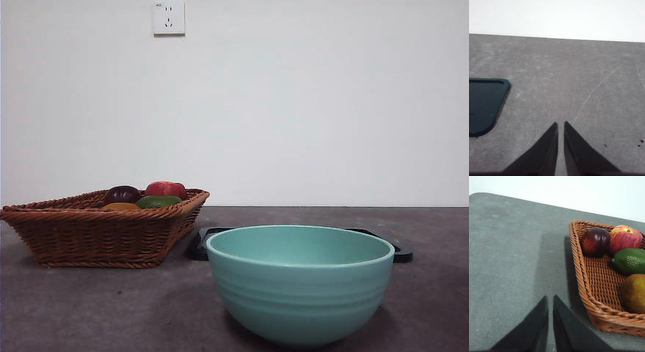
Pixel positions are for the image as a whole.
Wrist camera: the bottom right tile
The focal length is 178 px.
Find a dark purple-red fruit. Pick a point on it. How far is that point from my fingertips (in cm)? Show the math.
Where the fingertips would meet: at (552, 300), depth ~ 12.3 cm
Dark purple-red fruit: at (596, 240), depth ~ 36.6 cm
Forward = object depth - fingertip depth = 36.6 - 12.3 = 24.3 cm
Right of the fingertips ~ 9.2 cm
Down from the fingertips ~ -6.4 cm
Total distance = sqrt(forward**2 + right**2 + down**2) = sqrt(24.3**2 + 9.2**2 + (-6.4)**2) = 26.8 cm
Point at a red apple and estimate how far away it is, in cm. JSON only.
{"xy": [625, 239], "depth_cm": 37.1}
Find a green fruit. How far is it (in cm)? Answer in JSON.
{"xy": [633, 261], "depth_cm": 33.3}
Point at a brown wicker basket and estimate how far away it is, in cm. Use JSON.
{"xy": [606, 314], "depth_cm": 19.9}
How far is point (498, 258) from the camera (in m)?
0.342
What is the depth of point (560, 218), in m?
0.594
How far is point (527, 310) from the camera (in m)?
0.253
